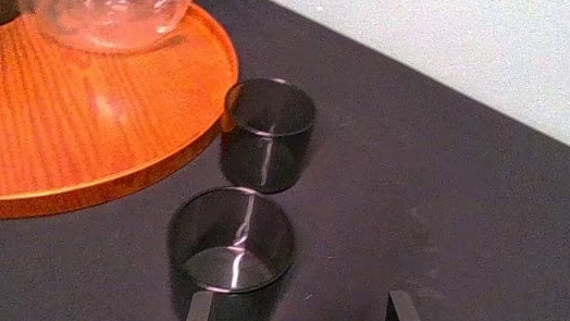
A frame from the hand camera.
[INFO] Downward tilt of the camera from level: 43°
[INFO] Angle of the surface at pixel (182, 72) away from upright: 89°
